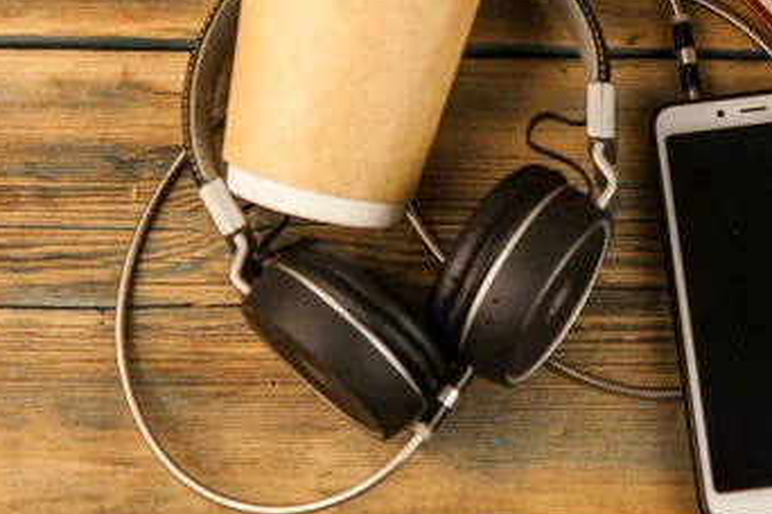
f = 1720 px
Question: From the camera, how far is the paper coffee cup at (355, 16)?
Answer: approx. 556 millimeters

